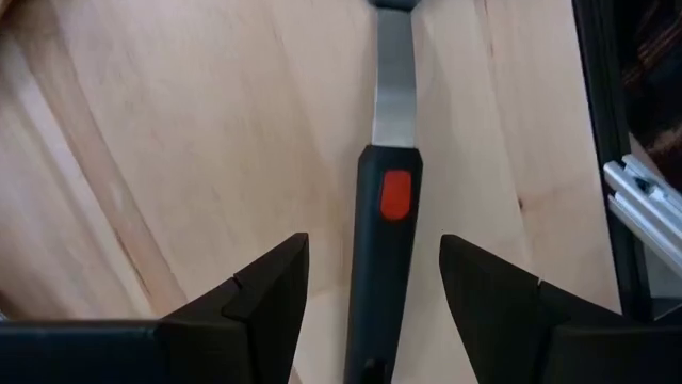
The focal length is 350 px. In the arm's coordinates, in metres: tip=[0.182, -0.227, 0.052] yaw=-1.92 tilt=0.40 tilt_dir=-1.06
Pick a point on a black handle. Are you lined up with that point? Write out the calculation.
Black handle: at (389, 165)
Spot straight below the gripper: (336, 232)
Gap right in the image ≈ 0.015 m
Gap up in the image ≈ 0.029 m
Image right, in the arm's axes = (cos(yaw), sin(yaw)) = (cos(-1.92), sin(-1.92)) = (-0.342, -0.940)
Image up, in the arm's axes = (-sin(yaw), cos(yaw)) = (0.940, -0.342)
Move = gap right · image right + gap up · image up = 0.015 · (-0.342, -0.940) + 0.029 · (0.940, -0.342) = (0.022, -0.024) m
New position = tip + move = (0.182, -0.227) + (0.022, -0.024) = (0.204, -0.251) m
Distance to move = √(0.022² + (-0.024)²) = 0.033 m
Lined up (within 0.02 m)? 0.033 ≥ 0.02, so no
